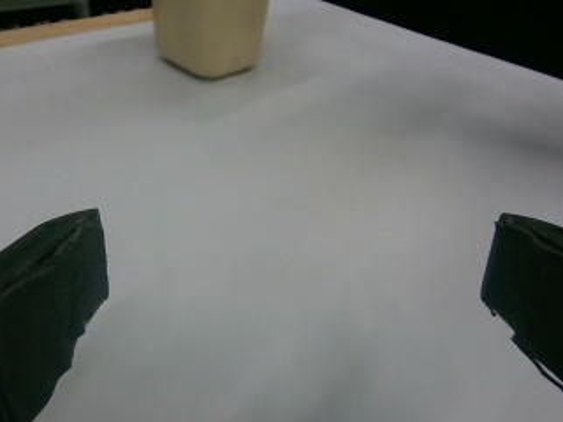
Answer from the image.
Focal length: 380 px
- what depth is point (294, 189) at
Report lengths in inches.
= 10
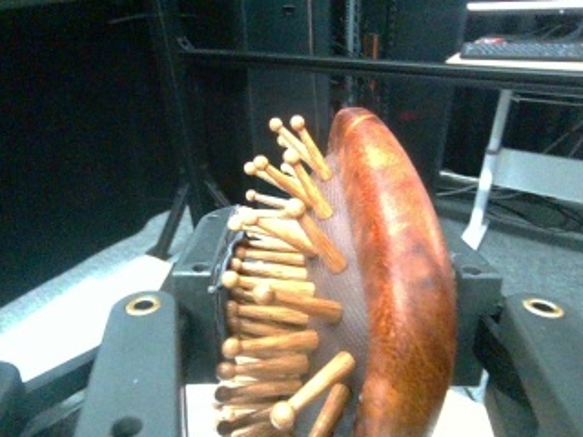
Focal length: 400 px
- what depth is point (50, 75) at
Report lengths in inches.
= 42
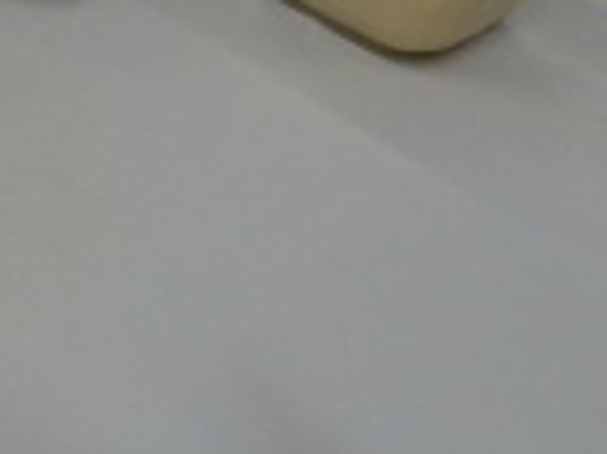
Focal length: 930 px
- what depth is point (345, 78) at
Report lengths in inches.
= 13
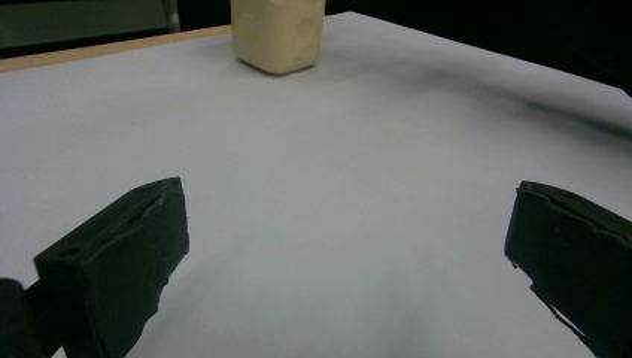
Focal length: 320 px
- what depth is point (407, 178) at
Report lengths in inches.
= 10
